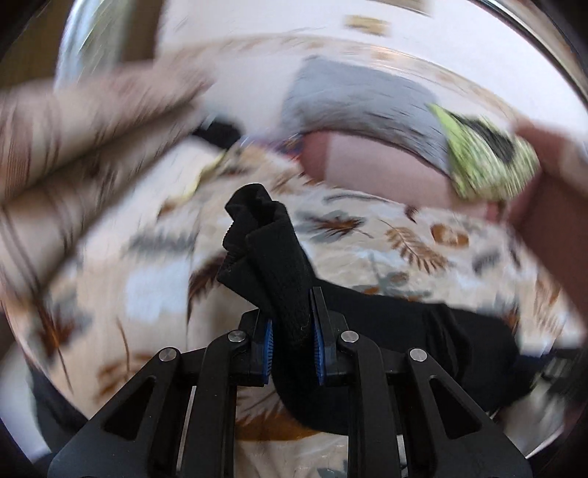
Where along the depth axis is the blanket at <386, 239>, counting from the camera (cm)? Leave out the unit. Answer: 38.7
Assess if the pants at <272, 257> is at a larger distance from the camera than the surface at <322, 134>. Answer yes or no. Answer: No.
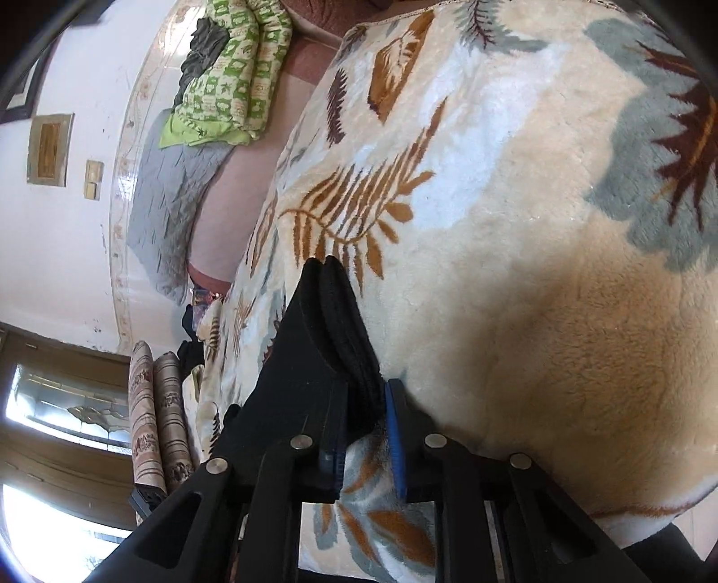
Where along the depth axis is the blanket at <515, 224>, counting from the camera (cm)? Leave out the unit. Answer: 7.8
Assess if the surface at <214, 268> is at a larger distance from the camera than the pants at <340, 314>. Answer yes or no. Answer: Yes.
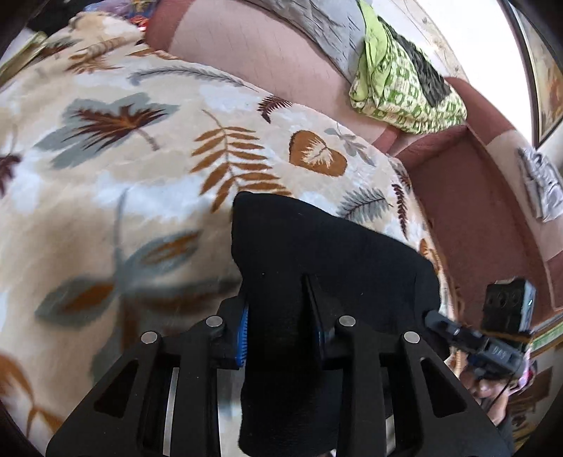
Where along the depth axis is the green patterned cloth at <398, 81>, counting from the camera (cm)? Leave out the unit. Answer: 37.8
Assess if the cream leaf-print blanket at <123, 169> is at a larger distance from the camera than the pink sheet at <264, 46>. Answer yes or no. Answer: No.
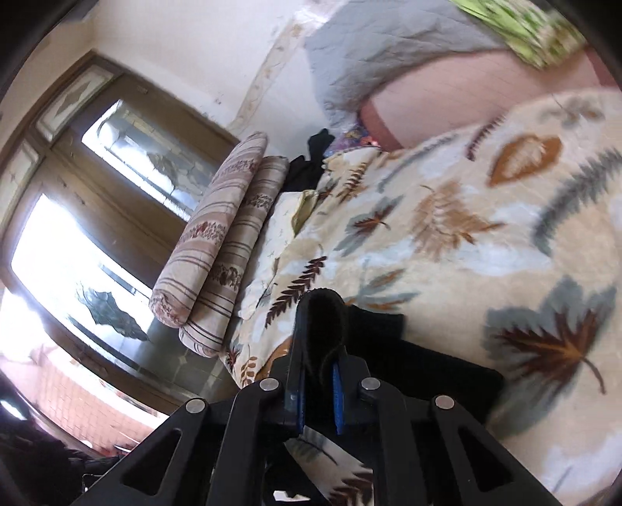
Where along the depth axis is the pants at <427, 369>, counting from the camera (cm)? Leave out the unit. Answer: 18.0
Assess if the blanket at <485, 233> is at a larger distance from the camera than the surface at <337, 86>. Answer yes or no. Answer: No.
